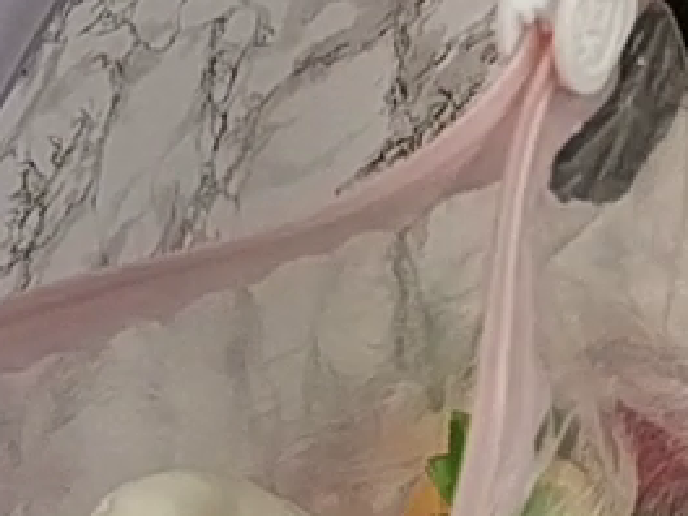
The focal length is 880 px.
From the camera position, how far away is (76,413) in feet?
1.67

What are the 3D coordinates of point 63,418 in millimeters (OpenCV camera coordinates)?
(-169, 98, 510)

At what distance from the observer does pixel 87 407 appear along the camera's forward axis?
508 mm

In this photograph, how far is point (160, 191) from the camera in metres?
0.57

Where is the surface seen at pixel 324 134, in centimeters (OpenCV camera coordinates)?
(-1.2, -7.7, 54.7)

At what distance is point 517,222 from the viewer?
0.09 meters

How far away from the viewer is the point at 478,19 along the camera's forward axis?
1.817ft

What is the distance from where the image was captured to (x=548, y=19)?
0.09m

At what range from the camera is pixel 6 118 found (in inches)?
26.23

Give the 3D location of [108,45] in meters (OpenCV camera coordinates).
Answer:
(-0.188, -0.165, 0.666)

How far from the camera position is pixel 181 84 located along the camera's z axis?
614 mm

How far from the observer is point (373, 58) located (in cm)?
56.6
